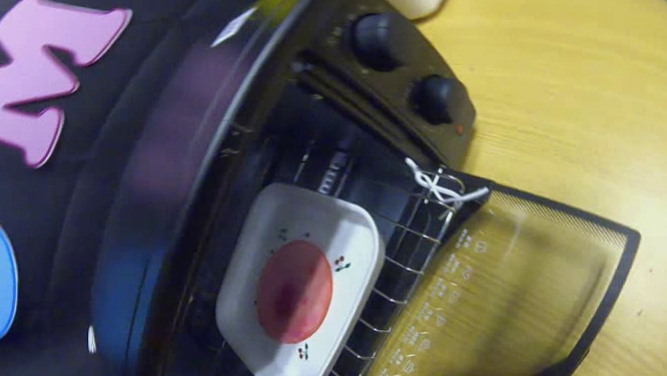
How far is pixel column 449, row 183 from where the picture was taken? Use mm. 193
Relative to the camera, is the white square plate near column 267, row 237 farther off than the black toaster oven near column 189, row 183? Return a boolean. True
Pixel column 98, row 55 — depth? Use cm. 42.7
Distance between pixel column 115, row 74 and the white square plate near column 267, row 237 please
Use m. 0.498
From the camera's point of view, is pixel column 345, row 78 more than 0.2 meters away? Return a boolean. False
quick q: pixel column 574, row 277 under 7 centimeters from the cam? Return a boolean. False
